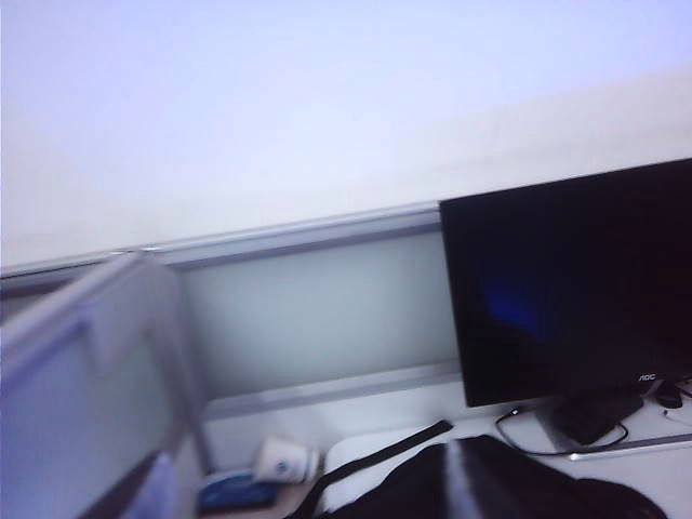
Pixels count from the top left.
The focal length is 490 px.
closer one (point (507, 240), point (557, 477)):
point (557, 477)
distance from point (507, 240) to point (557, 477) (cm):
30.1
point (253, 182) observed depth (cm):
76.0
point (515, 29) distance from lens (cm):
71.2
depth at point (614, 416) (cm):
77.3
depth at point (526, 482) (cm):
57.4
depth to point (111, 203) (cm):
76.6
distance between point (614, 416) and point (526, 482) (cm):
28.8
